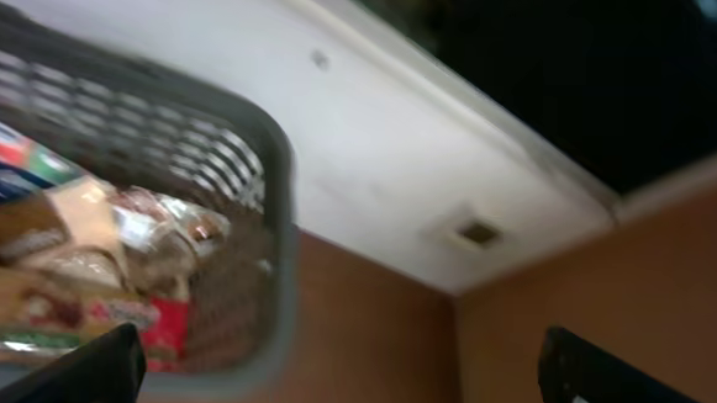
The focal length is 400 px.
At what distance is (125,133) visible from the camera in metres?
0.455

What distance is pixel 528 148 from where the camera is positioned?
0.614 metres

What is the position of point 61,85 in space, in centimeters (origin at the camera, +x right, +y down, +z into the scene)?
(-30.2, -11.8, 39.0)

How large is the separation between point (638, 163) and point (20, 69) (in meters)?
0.846

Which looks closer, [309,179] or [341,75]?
[341,75]

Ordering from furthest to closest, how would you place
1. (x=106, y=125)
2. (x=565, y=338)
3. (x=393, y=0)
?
(x=393, y=0) > (x=106, y=125) > (x=565, y=338)

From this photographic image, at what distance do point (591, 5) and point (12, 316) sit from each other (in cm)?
70.6

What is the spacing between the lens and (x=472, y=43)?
1.721 feet

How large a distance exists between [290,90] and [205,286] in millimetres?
270

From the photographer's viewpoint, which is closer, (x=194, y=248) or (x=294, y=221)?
(x=294, y=221)

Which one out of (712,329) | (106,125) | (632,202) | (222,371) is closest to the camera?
(222,371)

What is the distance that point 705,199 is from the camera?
0.622m

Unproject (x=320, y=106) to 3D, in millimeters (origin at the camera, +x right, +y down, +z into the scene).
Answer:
(-52, -128, 539)

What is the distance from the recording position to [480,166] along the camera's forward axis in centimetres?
61.5

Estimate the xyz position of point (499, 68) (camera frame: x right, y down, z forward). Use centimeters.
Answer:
(19.1, -18.2, 55.0)

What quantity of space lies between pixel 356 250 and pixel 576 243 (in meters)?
0.415

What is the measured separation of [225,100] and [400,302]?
0.563m

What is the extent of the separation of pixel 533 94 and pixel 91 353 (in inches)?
24.25

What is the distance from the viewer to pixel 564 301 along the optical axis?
0.725 m

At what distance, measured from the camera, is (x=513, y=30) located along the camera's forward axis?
1.673 ft

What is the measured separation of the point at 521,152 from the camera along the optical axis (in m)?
0.602

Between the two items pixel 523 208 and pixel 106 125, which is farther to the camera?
pixel 523 208

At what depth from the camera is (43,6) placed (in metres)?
0.440
